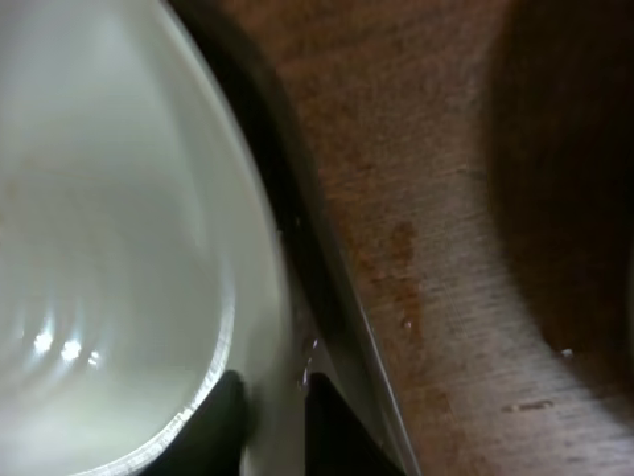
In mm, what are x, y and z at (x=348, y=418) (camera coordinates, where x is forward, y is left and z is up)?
(72, -5, -30)

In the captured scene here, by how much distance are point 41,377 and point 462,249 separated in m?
0.123

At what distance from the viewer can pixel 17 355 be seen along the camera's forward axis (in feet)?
0.382

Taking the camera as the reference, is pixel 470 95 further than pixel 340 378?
No

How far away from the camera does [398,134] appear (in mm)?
100

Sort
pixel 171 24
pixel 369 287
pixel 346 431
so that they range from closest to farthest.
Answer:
pixel 346 431 < pixel 171 24 < pixel 369 287

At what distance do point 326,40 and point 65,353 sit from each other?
0.109 meters

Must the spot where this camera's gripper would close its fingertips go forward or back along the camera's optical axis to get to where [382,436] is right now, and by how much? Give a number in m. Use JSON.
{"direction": "forward", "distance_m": 0.027}

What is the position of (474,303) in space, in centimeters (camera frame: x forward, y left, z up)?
(11.1, -3.9, -1.6)

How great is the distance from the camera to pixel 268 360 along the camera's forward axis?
111 mm

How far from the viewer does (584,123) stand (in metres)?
0.097

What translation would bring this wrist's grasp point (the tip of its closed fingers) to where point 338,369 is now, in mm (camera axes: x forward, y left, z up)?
(23, -16, -1)

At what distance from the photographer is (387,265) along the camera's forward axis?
11.0 cm

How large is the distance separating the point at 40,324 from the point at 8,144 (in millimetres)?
50

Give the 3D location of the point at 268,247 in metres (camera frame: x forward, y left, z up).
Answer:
(0.105, 0.012, -0.002)

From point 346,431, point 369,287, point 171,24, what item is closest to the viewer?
point 346,431

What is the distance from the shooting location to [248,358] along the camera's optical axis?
11.1 cm

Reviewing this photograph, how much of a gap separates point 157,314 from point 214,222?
30mm

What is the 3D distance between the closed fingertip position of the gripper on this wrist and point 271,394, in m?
0.018

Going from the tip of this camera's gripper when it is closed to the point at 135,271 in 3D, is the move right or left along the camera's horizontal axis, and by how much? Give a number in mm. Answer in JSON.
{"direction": "left", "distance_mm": 38}

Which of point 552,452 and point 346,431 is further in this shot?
point 552,452

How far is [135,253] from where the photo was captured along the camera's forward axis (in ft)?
0.352

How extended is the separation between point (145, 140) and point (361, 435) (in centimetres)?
7.9

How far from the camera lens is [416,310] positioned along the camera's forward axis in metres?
0.112

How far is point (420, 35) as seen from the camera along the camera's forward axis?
3.72 inches

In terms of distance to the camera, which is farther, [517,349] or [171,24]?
[517,349]
